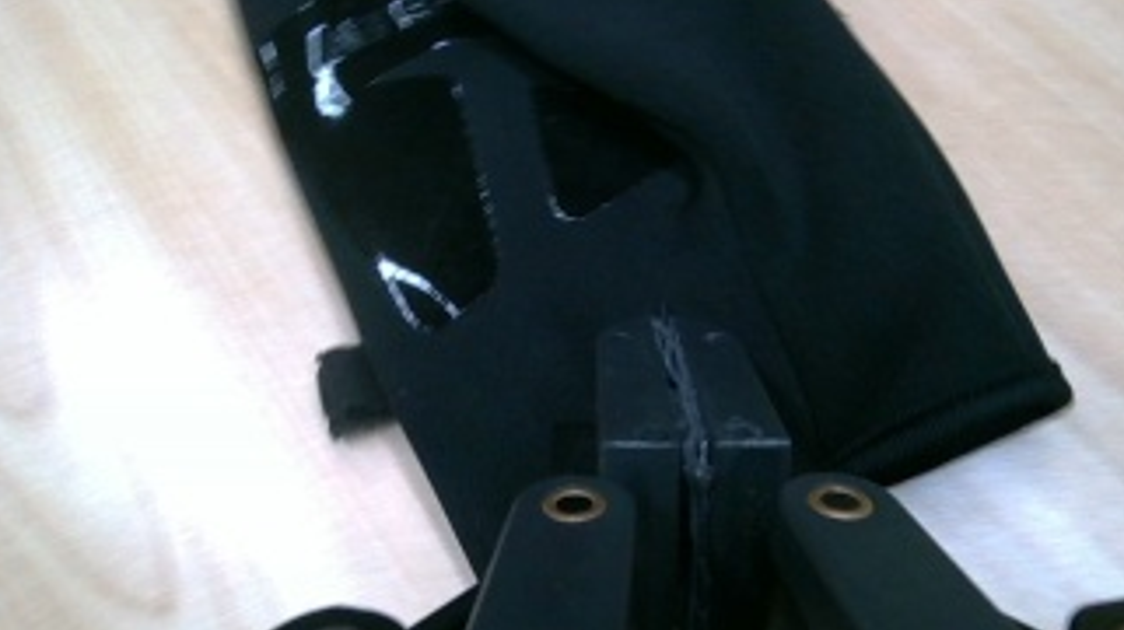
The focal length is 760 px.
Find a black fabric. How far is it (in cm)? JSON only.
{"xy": [782, 229], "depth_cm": 11.8}
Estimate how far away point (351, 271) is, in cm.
11.3
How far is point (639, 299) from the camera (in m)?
0.114
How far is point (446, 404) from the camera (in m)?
0.102
